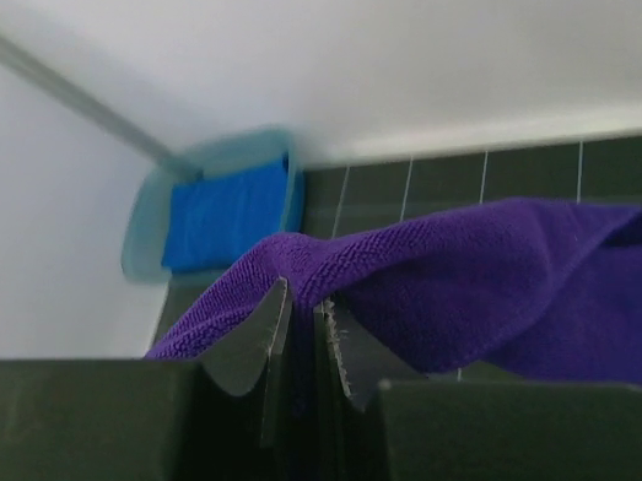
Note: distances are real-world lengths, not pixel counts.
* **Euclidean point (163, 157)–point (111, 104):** 5.6 in.
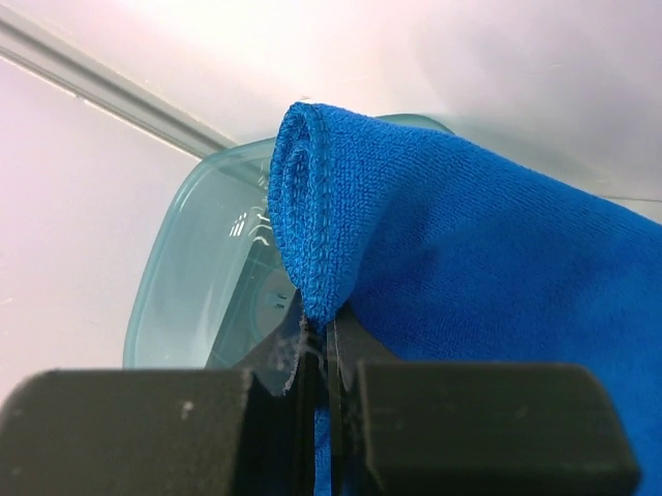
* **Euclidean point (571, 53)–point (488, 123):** 2.7 in.
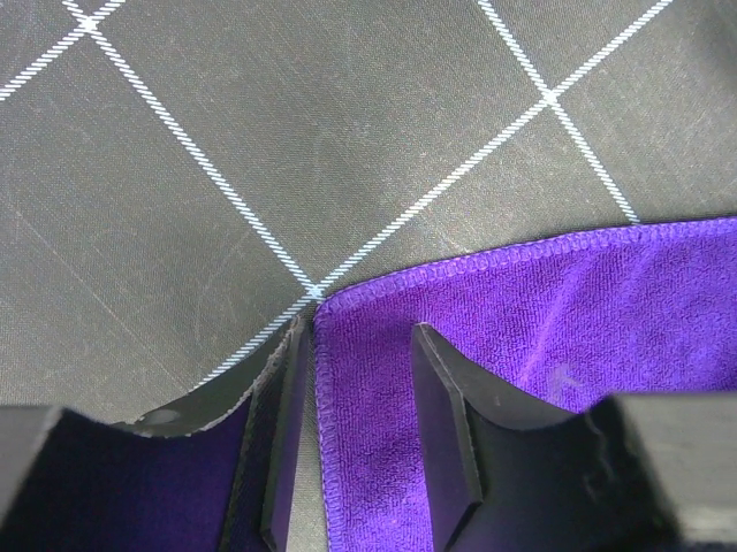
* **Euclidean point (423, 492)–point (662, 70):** 6.7 in.
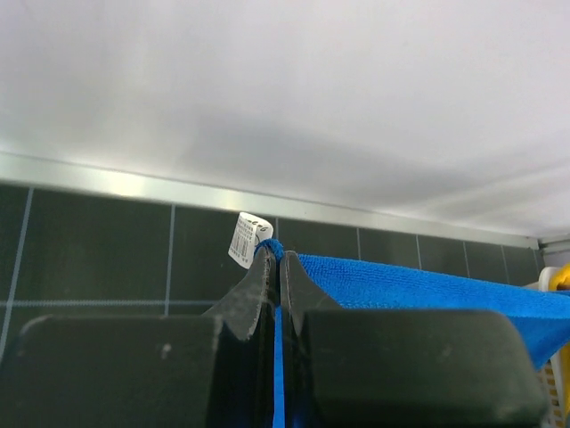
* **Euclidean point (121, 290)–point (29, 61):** 6.6 in.
